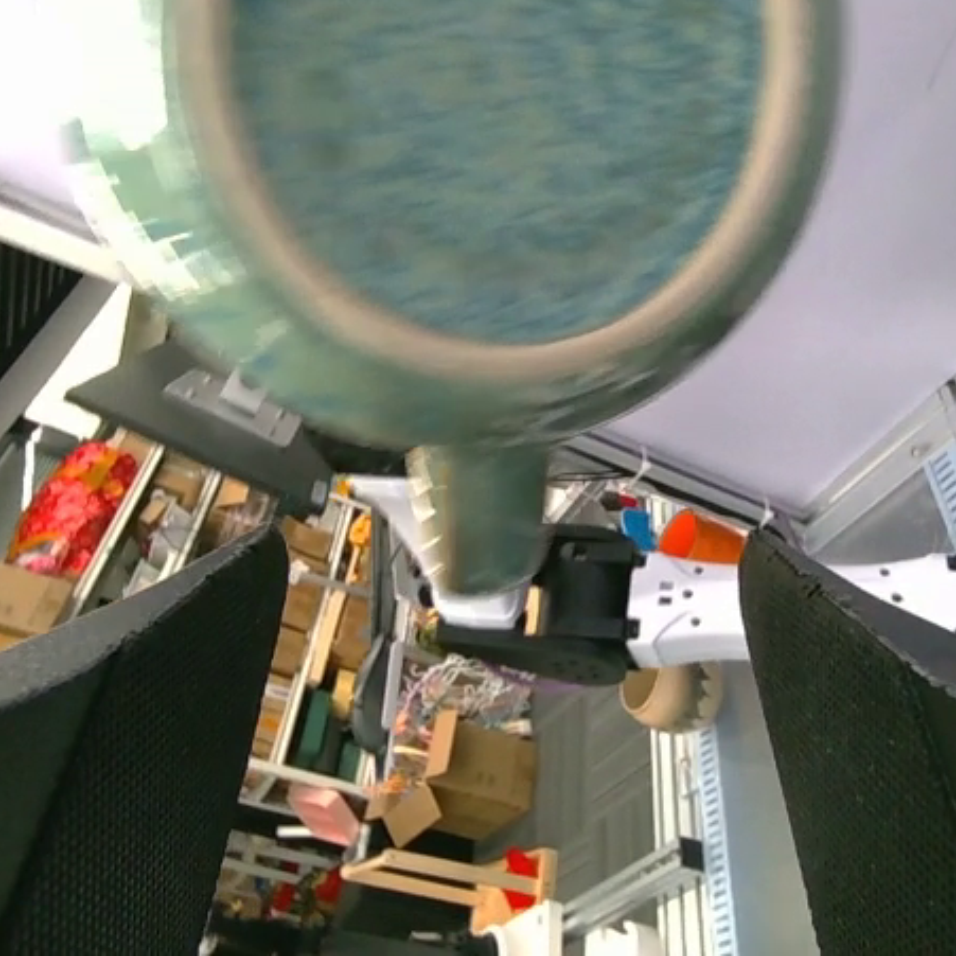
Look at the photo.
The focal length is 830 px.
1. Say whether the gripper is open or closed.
Open, fingers apart
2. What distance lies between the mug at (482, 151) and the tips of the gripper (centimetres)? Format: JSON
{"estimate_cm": 7.0}
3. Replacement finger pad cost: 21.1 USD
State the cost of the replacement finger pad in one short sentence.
The replacement finger pad costs 21.1 USD.
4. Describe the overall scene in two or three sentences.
A glazed green and blue ceramic object looms close to the camera between two dark, textured gripper fingers. Behind it are a white and black robot arm, a pale work surface and an orange cup-like container. Further back, shelves and the floor hold cardboard boxes and assorted clutter.
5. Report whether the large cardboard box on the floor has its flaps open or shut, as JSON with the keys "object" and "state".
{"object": "cardboard box", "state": "open"}
